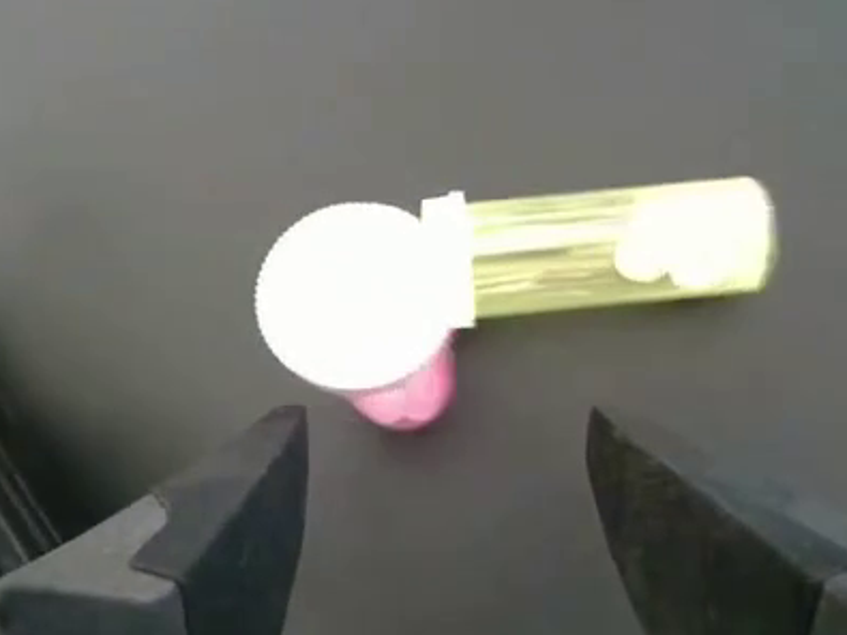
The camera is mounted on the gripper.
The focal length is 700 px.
How far does the hand have to reach forward to get level with the yellow bottle? Measure in millimeters. -> Close to 35 millimeters.
Could you tell me the side and height adjustment to line the gripper up with the white cap? Measure in millimeters. -> Roughly 12 millimeters left and 26 millimeters up.
Lateral shift needed to align the end effector with the yellow bottle? Measure in millimeters. -> Best guess: 35 millimeters right.
